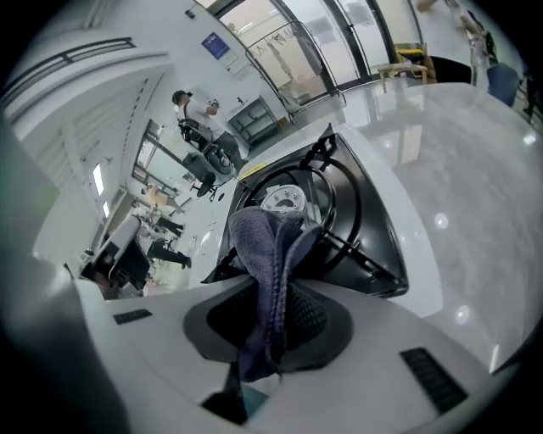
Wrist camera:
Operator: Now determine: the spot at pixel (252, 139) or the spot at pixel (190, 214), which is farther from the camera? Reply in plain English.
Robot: The spot at pixel (190, 214) is the more distant one.
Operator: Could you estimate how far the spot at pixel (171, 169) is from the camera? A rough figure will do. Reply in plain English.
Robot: 3.4 m or so.
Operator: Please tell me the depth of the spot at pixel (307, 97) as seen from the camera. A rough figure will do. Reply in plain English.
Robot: Estimated at 2.0 m.
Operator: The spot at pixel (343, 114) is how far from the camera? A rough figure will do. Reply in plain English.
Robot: The camera is 1.5 m from the spot at pixel (343, 114).
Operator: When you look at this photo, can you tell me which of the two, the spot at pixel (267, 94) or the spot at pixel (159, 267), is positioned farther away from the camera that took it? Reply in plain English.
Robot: The spot at pixel (159, 267) is farther.
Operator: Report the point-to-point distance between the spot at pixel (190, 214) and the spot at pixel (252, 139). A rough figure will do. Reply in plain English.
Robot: I get 2.9 m.
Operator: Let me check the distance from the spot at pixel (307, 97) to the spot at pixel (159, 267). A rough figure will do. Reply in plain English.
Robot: They're about 6.4 m apart.
